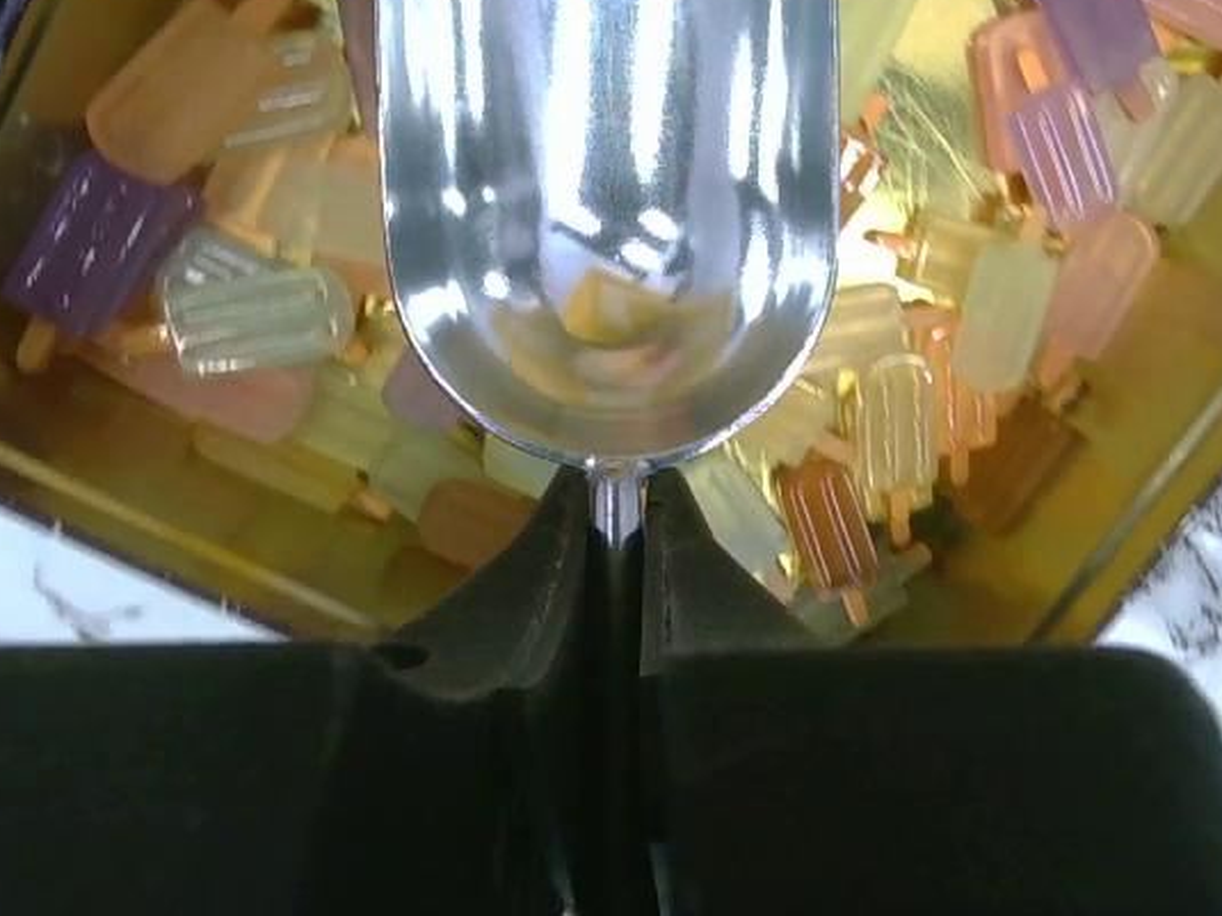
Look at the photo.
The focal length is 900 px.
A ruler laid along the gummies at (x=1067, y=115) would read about 2.7 centimeters.
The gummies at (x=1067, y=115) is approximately 1.6 centimeters in width.
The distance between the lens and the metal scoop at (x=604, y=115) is 11.2 centimeters.
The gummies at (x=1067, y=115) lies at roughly 16.0 centimeters from the camera.
